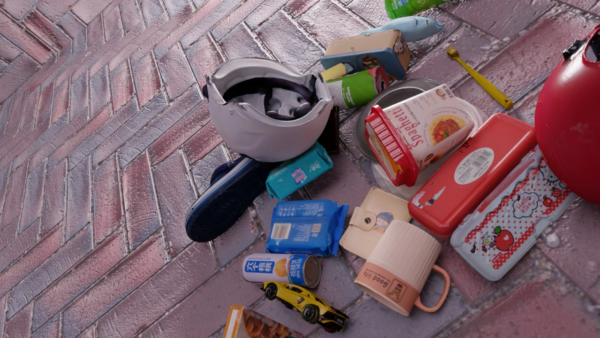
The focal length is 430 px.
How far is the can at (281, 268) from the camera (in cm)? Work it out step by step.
Endpoints: (241, 264), (321, 272)
Physical span ≈ 13.5 cm
Span in pixels = sqrt((321 - 241)^2 + (272 - 264)^2) = 80 px
Distance = focal length * physical span / span in pixels = 430 * 13.5 / 80 = 72.6 cm
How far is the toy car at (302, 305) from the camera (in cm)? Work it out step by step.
Endpoints: (264, 282), (344, 329)
Physical span ≈ 14.2 cm
Span in pixels = sqrt((344 - 264)^2 + (329 - 282)^2) = 93 px
Distance = focal length * physical span / span in pixels = 430 * 14.2 / 93 = 65.7 cm
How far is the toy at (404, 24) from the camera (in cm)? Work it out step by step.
Endpoints: (360, 33), (443, 23)
Physical span ≈ 16.9 cm
Span in pixels = sqrt((443 - 360)^2 + (33 - 23)^2) = 84 px
Distance = focal length * physical span / span in pixels = 430 * 16.9 / 84 = 86.5 cm
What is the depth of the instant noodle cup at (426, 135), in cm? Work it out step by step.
Endpoints: (379, 163), (458, 99)
Physical span ≈ 14.7 cm
Span in pixels = sqrt((458 - 379)^2 + (163 - 99)^2) = 102 px
Distance = focal length * physical span / span in pixels = 430 * 14.7 / 102 = 62.0 cm
